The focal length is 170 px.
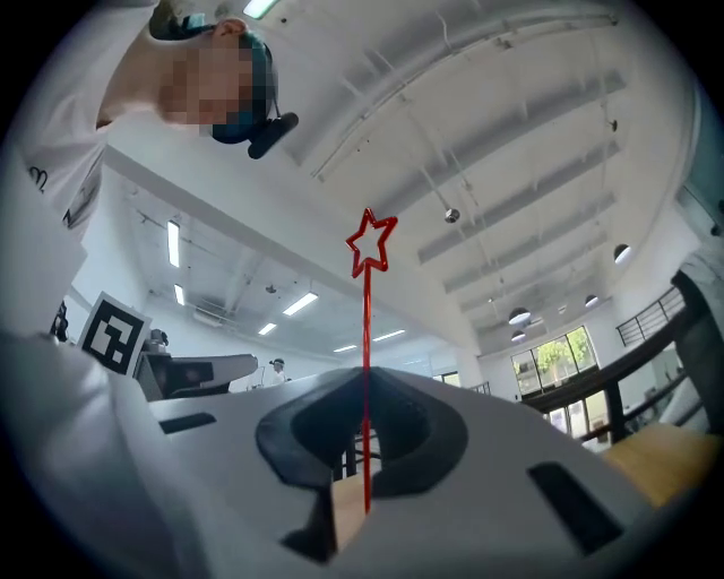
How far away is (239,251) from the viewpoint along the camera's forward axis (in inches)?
122.22

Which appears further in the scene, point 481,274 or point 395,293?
point 481,274

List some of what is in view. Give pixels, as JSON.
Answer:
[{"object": "stick", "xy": [367, 361]}]

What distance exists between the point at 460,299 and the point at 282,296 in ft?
17.984

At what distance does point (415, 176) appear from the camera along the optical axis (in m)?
2.188

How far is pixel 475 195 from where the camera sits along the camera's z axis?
2.421m

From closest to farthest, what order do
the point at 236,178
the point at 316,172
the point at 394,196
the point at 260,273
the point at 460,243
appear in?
the point at 236,178 < the point at 316,172 < the point at 394,196 < the point at 460,243 < the point at 260,273

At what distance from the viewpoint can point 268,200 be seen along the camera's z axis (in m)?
1.283

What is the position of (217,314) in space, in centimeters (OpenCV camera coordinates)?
(-514.5, 101.5, 483.7)

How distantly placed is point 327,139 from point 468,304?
5926mm

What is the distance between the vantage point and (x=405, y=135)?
1.700 metres

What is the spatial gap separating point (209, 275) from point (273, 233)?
4238mm

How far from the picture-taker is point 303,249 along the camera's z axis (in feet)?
4.541

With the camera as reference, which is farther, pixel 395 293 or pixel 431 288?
pixel 431 288

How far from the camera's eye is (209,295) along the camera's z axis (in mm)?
4439

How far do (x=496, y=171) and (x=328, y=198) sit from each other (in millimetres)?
2640

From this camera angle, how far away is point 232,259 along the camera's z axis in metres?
3.281

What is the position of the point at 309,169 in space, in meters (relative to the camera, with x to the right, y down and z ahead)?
(-0.695, -1.459, 1.832)
